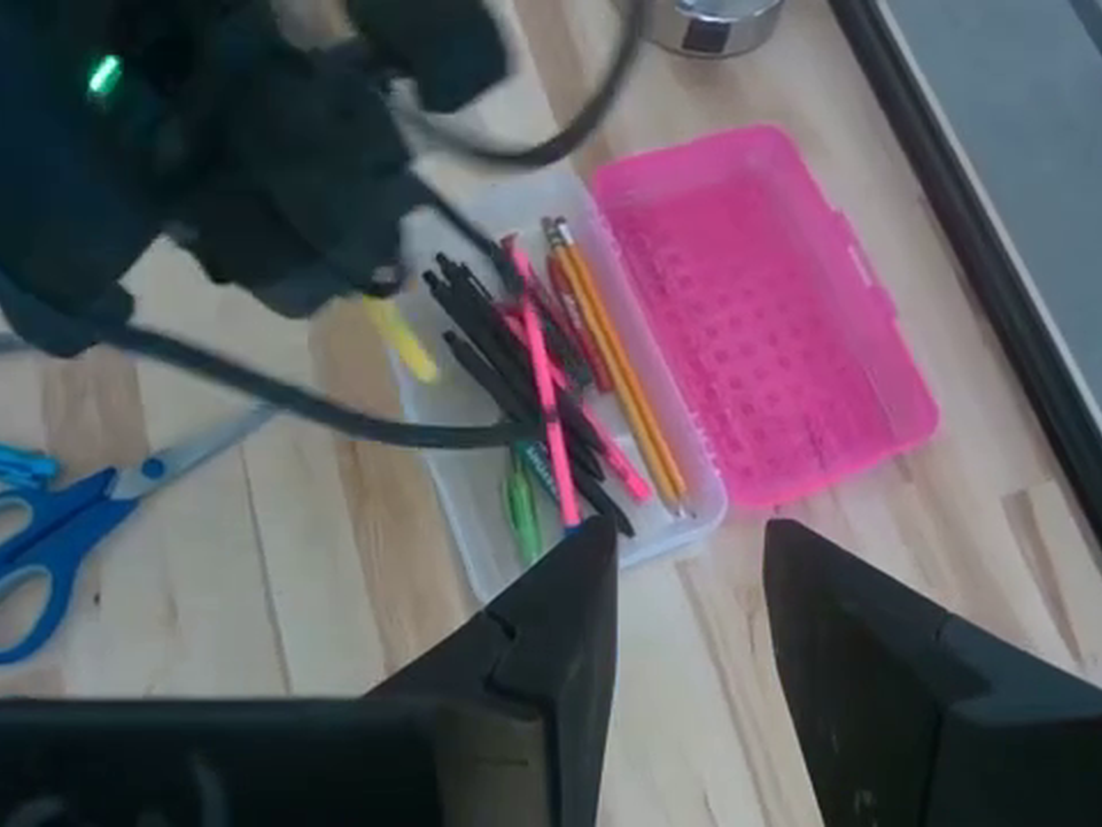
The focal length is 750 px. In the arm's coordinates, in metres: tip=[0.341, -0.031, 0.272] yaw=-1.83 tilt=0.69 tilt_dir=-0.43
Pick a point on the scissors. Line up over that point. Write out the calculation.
Scissors: at (76, 515)
Where the gripper would land: (566, 633)
Error right in the picture ≈ -0.238 m
Error up in the picture ≈ 0.052 m
Picture right, in the arm's axes = (cos(yaw), sin(yaw)) = (cos(-1.83), sin(-1.83)) = (-0.256, -0.967)
Picture up, in the arm's axes = (-sin(yaw), cos(yaw)) = (0.967, -0.256)
Move = error right · picture right + error up · picture up = -0.238 · (-0.256, -0.967) + 0.052 · (0.967, -0.256) = (0.111, 0.217) m
Target = tip + move = (0.341, -0.031) + (0.111, 0.217) = (0.452, 0.186) m
Length of the move = √(0.111² + 0.217²) = 0.244 m
Already lined up (within 0.02 m)? 0.244 ≥ 0.02, so no
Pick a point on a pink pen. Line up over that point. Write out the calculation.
Pink pen: at (510, 242)
Where the gripper would land: (566, 633)
Error right in the picture ≈ -0.038 m
Error up in the picture ≈ 0.218 m
Picture right, in the arm's axes = (cos(yaw), sin(yaw)) = (cos(-1.83), sin(-1.83)) = (-0.256, -0.967)
Picture up, in the arm's axes = (-sin(yaw), cos(yaw)) = (0.967, -0.256)
Move = error right · picture right + error up · picture up = -0.038 · (-0.256, -0.967) + 0.218 · (0.967, -0.256) = (0.221, -0.019) m
Target = tip + move = (0.341, -0.031) + (0.221, -0.019) = (0.562, -0.050) m
Length of the move = √(0.221² + (-0.019)²) = 0.222 m
Already lined up (within 0.02 m)? 0.222 ≥ 0.02, so no
